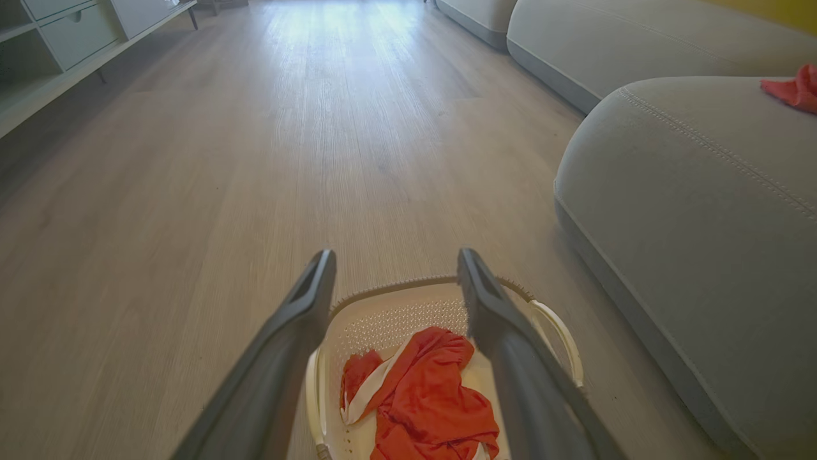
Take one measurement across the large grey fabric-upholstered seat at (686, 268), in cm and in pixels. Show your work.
Real size ~ 48.2 cm
Edges: (686, 77), (686, 404)
Apparent size = 404 - 77 = 327 px
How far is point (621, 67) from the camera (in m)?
0.916
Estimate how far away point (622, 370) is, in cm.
51.0
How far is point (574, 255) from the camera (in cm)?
69.1
